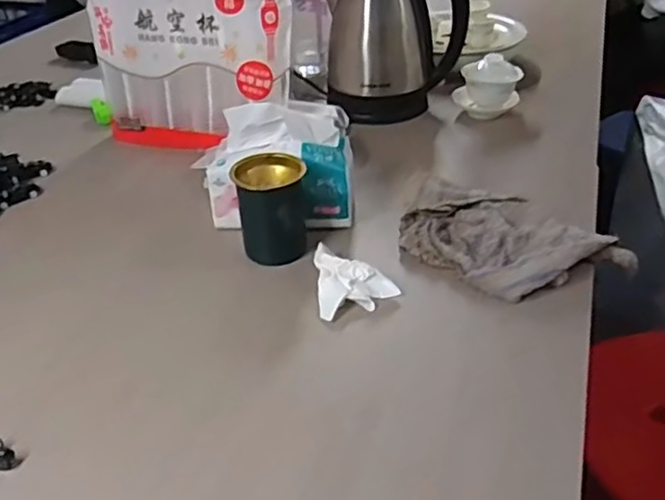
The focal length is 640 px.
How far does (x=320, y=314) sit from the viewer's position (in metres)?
0.623

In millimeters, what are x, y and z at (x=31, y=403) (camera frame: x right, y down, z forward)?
(-259, 132, 553)

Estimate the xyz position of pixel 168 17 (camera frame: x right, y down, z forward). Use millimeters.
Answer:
(-213, -301, 835)

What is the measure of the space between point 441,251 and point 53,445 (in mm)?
405

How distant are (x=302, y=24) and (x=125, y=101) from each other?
38.9cm

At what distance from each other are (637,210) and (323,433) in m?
0.881

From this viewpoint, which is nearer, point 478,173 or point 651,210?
point 478,173

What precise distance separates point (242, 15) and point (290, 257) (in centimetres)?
33.7

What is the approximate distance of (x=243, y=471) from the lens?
48.2 centimetres

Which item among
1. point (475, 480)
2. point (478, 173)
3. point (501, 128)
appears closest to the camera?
point (475, 480)

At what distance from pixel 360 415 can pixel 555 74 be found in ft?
2.753

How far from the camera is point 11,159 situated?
0.854 meters

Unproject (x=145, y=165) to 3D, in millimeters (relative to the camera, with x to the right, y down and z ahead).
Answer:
(-248, -111, 853)

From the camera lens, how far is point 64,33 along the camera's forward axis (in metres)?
1.318

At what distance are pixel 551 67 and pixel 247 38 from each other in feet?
1.996

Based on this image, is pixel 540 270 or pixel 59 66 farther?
pixel 59 66

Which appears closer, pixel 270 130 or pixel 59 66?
pixel 270 130

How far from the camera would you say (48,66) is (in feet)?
4.031

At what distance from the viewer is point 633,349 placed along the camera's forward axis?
899 mm

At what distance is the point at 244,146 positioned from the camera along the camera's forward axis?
74.1 cm

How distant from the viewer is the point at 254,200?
0.667 metres

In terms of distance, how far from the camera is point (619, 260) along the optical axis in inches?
26.54

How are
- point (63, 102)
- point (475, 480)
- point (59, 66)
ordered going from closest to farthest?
point (475, 480), point (63, 102), point (59, 66)
